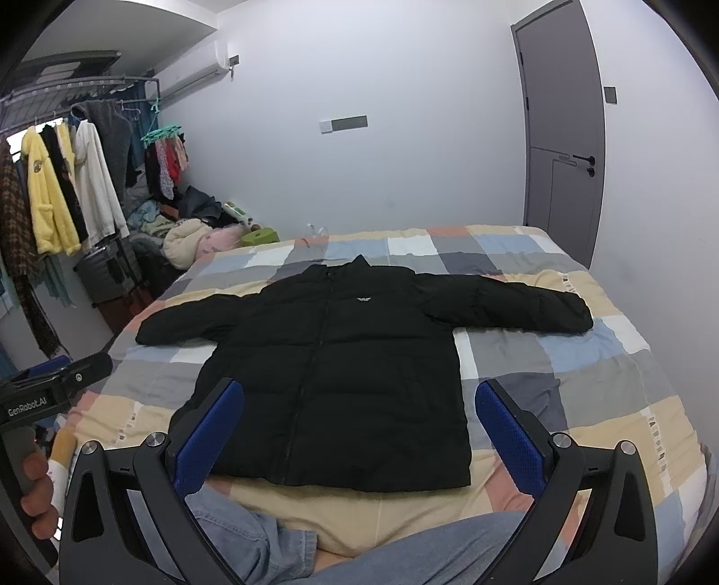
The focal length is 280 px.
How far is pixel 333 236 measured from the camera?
126.3 centimetres

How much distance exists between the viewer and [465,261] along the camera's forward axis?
881 mm

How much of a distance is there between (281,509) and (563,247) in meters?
1.891

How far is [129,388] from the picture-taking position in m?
0.575

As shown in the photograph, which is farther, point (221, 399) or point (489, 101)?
point (489, 101)

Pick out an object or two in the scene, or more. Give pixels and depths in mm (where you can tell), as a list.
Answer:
- black puffer jacket [341,369]: 529 mm
- checked quilt [606,360]

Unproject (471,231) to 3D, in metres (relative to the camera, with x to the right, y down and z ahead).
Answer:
(0.477, -0.301, 1.082)

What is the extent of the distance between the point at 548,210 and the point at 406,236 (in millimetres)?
1212

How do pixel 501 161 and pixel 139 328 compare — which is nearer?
pixel 139 328

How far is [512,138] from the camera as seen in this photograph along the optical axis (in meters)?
1.575

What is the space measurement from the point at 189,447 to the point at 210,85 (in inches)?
104.27

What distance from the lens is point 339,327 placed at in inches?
25.72

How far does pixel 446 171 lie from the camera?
1.826 meters

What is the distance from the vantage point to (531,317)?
0.553 metres

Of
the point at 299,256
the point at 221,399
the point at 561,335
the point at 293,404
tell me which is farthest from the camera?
the point at 299,256

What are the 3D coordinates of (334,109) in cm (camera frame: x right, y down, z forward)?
(-18.1, -140.6, 166.0)

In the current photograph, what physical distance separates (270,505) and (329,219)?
206.4cm

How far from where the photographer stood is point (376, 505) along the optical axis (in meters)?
0.329
